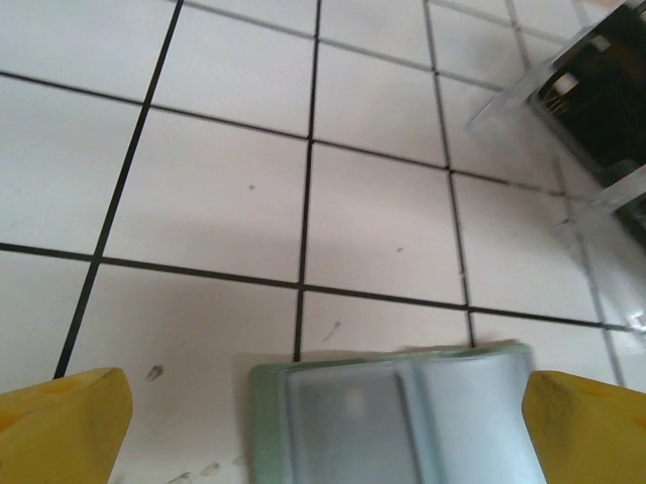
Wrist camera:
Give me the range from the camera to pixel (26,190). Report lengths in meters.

0.193 m

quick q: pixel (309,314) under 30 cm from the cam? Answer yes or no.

yes

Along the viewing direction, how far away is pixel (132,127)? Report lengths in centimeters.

22.4 cm

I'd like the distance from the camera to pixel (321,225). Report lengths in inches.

9.1 in

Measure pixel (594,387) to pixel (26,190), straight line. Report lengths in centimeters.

23.5 cm

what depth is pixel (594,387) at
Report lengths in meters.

0.080 m

